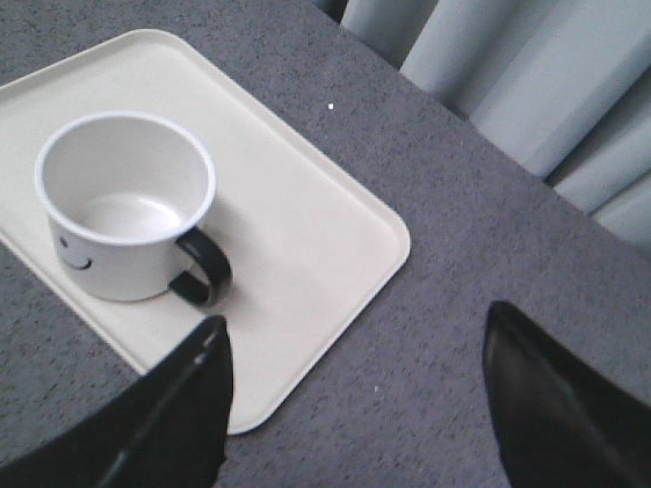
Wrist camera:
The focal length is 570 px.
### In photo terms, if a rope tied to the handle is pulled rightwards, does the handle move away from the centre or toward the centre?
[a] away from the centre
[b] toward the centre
b

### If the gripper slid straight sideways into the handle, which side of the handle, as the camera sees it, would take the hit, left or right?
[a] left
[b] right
b

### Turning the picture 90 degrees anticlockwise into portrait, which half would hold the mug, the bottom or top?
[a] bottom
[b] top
a

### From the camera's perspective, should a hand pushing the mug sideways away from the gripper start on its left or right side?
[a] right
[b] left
a

